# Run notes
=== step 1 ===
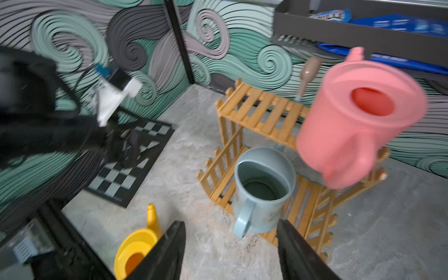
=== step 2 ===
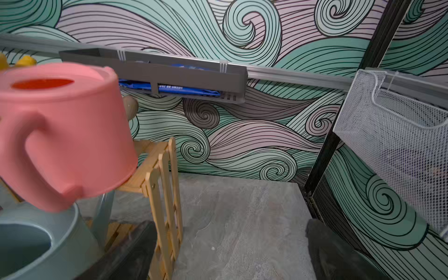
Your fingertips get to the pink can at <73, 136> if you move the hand 0.14 m to the left, 0.03 m up and 0.06 m forward.
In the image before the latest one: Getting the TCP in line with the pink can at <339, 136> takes 0.12 m to the right and 0.01 m up.
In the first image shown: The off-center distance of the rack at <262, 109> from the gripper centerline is 0.07 m to the right.
